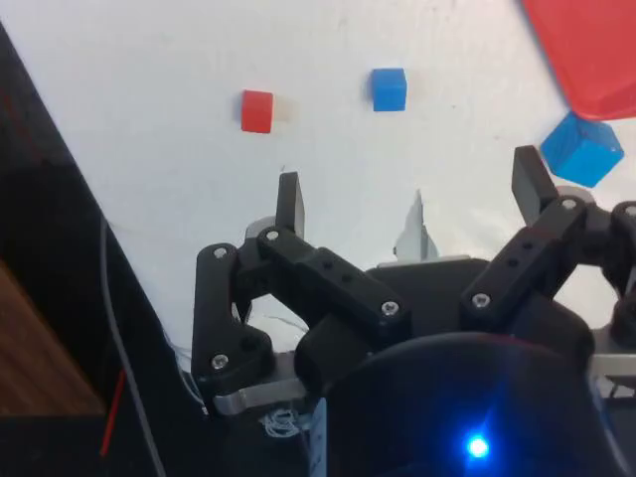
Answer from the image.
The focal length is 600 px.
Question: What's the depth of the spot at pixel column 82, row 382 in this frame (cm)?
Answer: about 106.7 cm

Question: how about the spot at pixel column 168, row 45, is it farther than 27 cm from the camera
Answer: yes

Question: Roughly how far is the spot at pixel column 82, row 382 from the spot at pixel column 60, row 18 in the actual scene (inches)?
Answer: about 27.9 in

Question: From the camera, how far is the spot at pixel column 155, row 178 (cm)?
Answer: about 68.0 cm

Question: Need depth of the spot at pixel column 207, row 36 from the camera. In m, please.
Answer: about 0.553 m

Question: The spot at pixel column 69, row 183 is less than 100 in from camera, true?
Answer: yes

